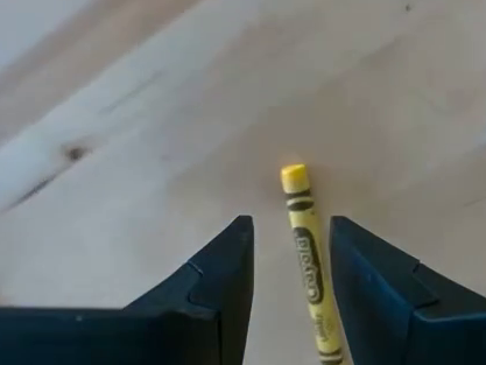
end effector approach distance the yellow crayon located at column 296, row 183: 2.2 centimeters.
